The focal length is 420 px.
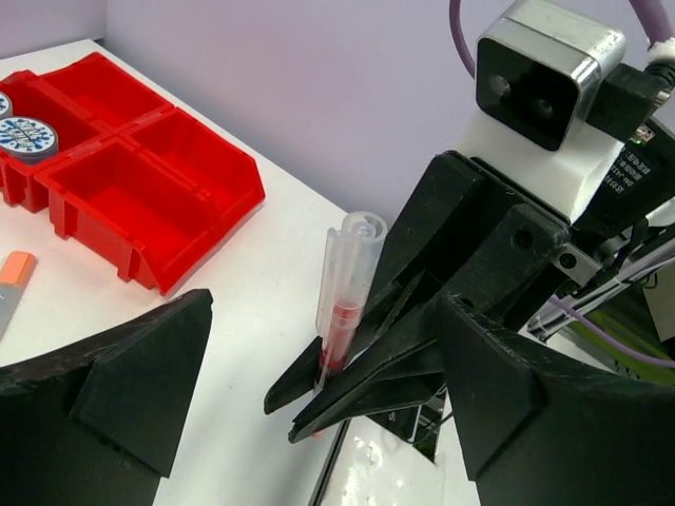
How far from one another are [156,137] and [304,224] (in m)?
0.256

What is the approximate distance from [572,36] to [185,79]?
2.530ft

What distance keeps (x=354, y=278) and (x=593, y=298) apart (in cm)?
73.9

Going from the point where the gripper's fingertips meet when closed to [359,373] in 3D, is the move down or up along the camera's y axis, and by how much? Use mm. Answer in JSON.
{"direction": "down", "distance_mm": 27}

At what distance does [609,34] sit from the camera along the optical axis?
0.129 meters

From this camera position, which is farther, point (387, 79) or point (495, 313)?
point (387, 79)

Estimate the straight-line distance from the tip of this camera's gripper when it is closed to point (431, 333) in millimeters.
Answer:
44

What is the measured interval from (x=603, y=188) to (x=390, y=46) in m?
0.506

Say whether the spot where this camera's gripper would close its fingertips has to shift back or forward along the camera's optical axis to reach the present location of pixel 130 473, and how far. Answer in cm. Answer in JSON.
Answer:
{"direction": "back", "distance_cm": 5.5}

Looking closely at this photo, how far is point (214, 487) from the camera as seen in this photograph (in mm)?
404

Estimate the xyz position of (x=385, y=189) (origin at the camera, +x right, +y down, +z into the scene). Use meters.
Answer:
(0.089, -0.125, 0.767)

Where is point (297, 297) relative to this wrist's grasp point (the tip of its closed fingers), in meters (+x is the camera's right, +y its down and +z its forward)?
(-0.051, 0.042, 0.445)

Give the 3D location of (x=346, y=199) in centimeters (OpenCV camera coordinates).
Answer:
(1.7, -11.1, 80.5)

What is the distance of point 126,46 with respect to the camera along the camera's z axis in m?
0.764

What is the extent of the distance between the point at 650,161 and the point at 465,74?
1.567 feet

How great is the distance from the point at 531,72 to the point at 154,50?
79.5 cm

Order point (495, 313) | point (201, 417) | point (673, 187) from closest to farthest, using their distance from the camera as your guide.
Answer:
point (495, 313)
point (673, 187)
point (201, 417)

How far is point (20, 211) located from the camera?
0.484 meters

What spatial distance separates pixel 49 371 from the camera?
7.5cm

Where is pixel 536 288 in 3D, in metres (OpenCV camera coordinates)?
(0.085, 0.013, 0.176)

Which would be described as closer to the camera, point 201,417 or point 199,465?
point 199,465

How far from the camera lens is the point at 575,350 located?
81.3 cm

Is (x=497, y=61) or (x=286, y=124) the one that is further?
(x=286, y=124)

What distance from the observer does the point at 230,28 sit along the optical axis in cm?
68.1

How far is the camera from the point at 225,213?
1.850 ft

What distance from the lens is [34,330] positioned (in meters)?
0.416

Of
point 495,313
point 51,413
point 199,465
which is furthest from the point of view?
point 199,465
